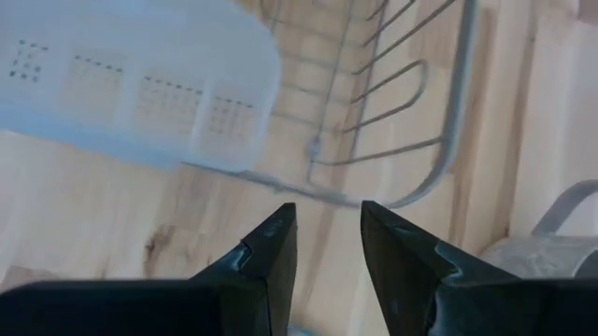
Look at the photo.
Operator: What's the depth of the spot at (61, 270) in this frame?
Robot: 23.1 centimeters
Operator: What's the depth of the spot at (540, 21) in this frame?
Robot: 32.6 centimeters
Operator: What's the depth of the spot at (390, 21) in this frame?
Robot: 30.3 centimeters
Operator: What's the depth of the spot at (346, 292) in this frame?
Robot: 25.5 centimeters
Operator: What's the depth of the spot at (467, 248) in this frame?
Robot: 27.4 centimeters
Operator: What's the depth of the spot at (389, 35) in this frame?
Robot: 30.1 centimeters
